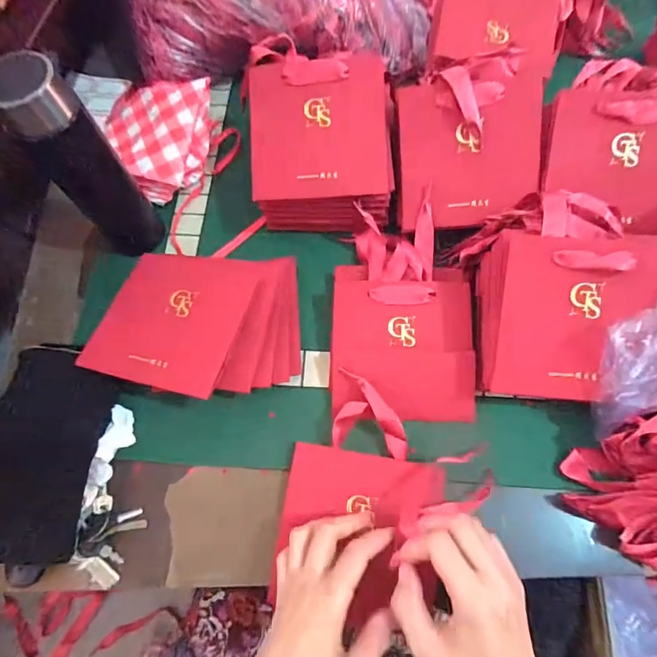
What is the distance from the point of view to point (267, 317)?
16.33 inches

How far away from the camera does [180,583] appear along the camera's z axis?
1.221 ft

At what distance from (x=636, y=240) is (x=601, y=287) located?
64 millimetres

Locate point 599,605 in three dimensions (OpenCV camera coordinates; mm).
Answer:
(279, 285, 423)

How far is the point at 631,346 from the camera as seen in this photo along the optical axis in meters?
0.336

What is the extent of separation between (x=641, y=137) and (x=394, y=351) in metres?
0.317

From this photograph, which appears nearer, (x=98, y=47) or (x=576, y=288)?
(x=576, y=288)

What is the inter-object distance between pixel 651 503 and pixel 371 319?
0.942 feet

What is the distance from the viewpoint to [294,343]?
0.436 meters

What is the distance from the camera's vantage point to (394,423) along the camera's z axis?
1.245 feet

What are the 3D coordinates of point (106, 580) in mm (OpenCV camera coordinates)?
(-200, 227, 371)

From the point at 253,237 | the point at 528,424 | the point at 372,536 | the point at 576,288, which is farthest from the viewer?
the point at 253,237

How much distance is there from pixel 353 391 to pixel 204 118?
0.388 m

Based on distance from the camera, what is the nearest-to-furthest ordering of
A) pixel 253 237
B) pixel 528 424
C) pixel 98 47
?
pixel 528 424
pixel 253 237
pixel 98 47

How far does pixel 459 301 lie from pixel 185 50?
1.530 feet

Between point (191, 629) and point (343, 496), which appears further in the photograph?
point (191, 629)

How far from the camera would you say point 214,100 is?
56.9 centimetres

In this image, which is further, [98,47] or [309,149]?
[98,47]

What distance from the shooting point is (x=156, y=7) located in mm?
498

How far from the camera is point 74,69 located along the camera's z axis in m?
0.586

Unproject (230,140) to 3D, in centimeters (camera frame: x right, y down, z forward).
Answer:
(-13.3, -25.4, 55.6)

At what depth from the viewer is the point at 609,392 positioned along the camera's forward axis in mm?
350

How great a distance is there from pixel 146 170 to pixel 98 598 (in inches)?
32.29
